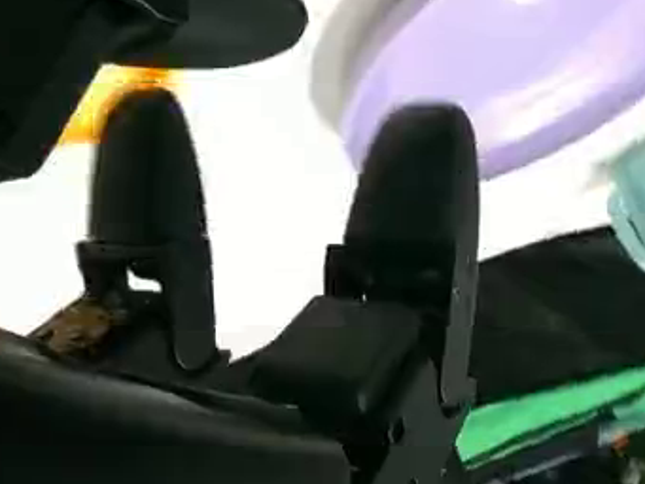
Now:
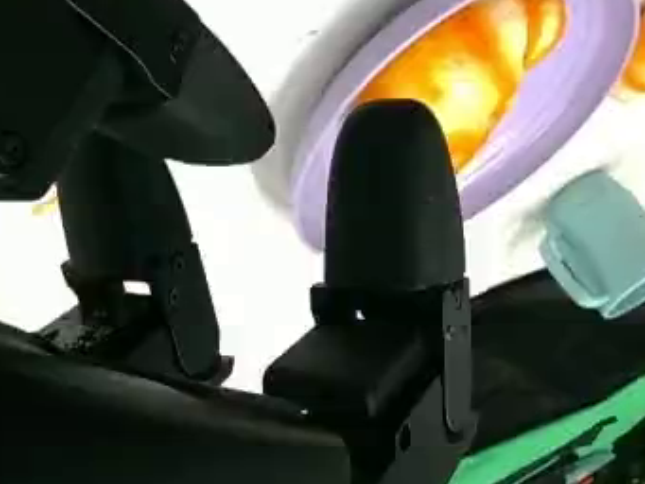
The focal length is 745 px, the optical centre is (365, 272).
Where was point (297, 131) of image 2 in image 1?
[360, 39]
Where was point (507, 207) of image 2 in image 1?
[576, 155]
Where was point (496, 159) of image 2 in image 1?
[572, 102]
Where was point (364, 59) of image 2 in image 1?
out of view
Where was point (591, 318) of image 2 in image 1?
out of view
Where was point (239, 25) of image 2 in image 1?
out of view
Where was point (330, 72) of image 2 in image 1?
out of view
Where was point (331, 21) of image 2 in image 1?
out of view
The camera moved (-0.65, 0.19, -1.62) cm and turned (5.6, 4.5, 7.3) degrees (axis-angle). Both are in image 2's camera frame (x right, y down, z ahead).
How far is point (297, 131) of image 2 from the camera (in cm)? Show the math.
Same point in image 1: (360, 39)
Lens distortion: small
Corrected for the turn = (360, 39) rotated by (-5.6, -4.5, -7.3) degrees = (278, 122)
Shift in x = 278 - 297 = -19 px
Pixels from centre = 278 - 365 = -87 px
Depth = (focal length × move right - pixels from centre × move ahead) / shift = (745 × (-0.65) - (-87) × (-1.62)) / (-19) = (-484.25 - 140.94) / (-19) = -625.19 / (-19) = 32.9 cm
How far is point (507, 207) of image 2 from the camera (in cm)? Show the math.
Same point in image 1: (576, 155)
Lens distortion: small
Corrected for the turn = (576, 155) rotated by (-5.6, -4.5, -7.3) degrees = (501, 209)
Shift in x = 501 - 507 = -6 px, too small to triangulate
Estimated depth ≈ 53.3 cm
